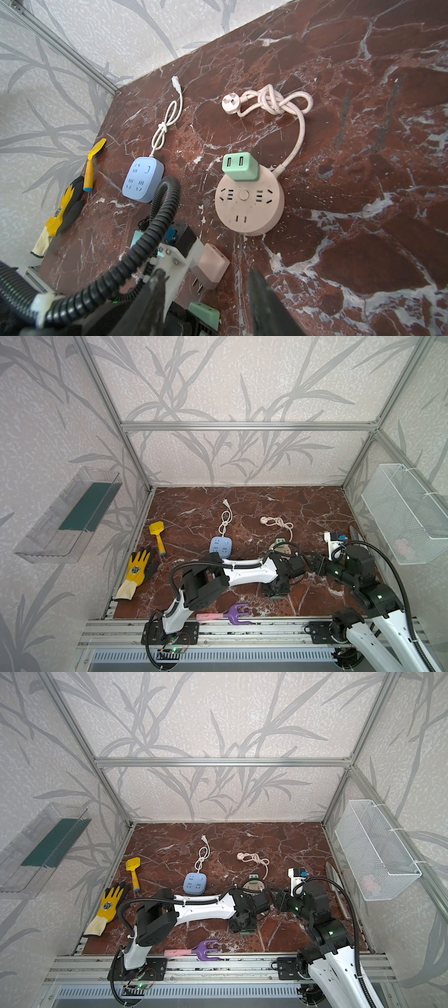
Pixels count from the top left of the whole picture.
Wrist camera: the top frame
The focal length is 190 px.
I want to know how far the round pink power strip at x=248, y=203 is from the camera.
Around 27.8 cm.
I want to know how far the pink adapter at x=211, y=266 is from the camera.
Around 26.9 cm.
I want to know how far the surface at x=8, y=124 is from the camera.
Around 54.5 cm.
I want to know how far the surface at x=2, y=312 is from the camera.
Around 10.2 cm.
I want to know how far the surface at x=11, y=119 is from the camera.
Around 55.2 cm.
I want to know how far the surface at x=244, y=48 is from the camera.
Around 47.2 cm.
